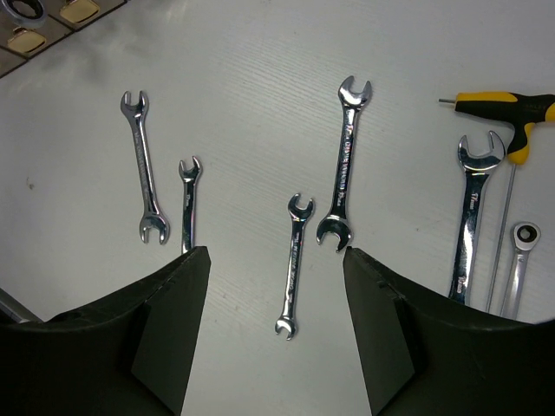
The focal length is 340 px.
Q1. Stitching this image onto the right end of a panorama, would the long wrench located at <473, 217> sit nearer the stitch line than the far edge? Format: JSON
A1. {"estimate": "no"}

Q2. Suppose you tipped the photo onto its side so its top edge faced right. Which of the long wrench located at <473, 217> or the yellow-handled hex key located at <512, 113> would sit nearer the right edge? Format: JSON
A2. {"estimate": "the yellow-handled hex key"}

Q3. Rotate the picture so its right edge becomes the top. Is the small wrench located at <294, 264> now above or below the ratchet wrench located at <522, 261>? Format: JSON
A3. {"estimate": "below"}

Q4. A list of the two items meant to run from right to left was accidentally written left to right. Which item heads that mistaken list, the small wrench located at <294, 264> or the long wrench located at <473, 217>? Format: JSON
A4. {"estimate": "the small wrench"}

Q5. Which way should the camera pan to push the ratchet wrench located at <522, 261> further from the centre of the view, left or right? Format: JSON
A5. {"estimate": "left"}

